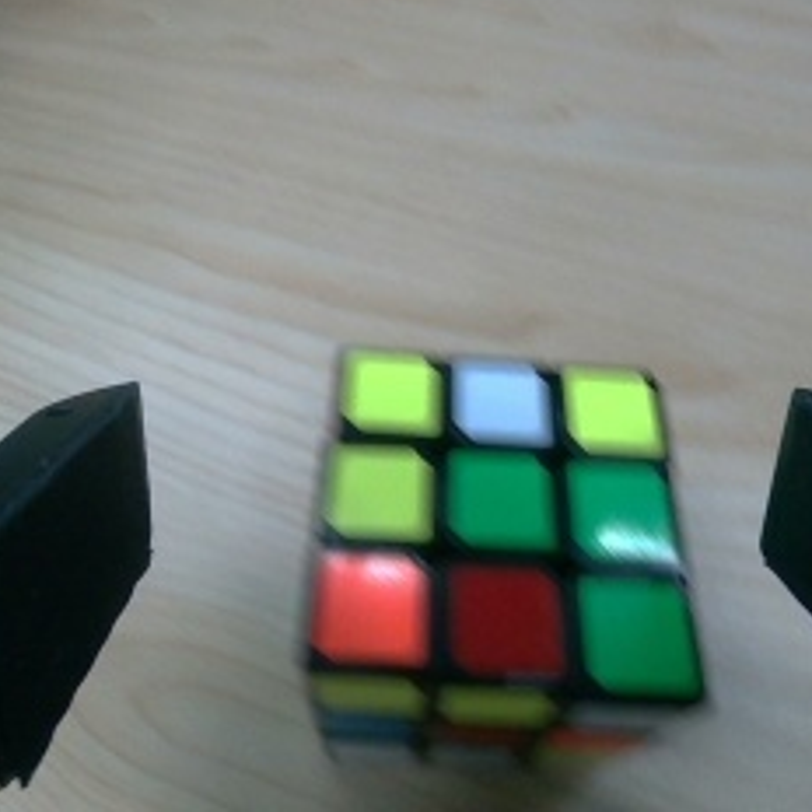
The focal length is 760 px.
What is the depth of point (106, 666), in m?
0.16
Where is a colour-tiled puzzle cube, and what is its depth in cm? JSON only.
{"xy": [502, 628], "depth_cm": 10.7}
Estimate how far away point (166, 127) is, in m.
0.26
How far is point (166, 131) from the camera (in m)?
0.26
